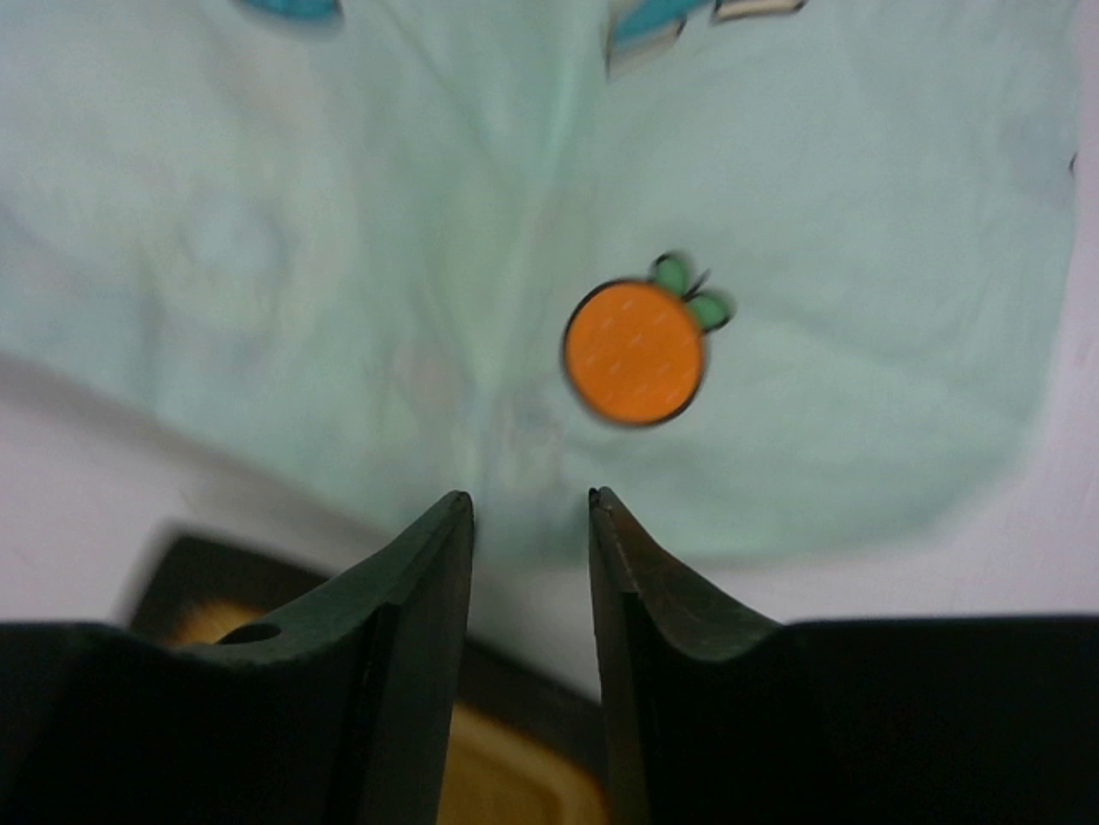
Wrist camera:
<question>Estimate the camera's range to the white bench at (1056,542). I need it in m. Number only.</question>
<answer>0.200</answer>
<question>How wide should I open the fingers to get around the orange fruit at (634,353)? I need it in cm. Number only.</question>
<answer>5.6</answer>
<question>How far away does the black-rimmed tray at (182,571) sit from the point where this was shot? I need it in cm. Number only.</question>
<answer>21.3</answer>
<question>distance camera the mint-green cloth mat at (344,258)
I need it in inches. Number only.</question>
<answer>8.8</answer>
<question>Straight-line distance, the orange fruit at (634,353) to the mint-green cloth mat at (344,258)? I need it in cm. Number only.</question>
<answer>10.0</answer>
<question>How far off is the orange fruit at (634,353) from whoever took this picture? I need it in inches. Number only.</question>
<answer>8.5</answer>
